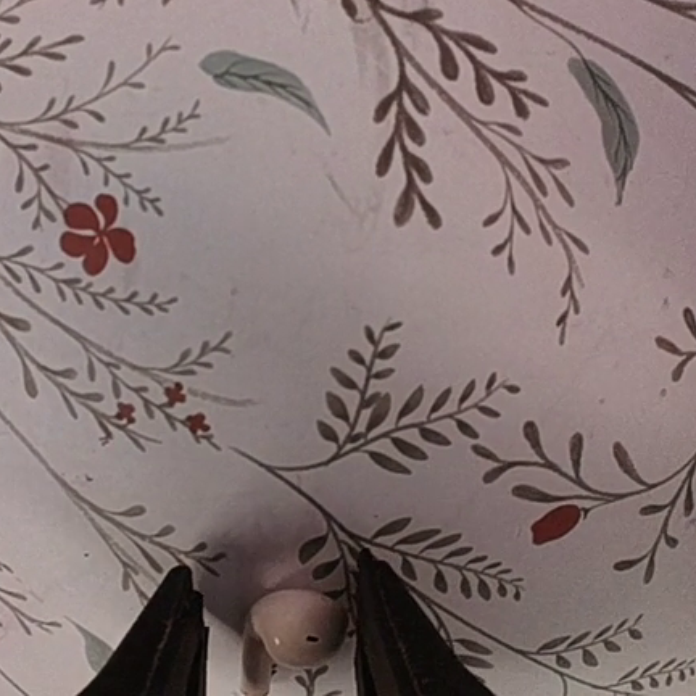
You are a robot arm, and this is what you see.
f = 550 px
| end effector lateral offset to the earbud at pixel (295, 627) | Right 3 millimeters |
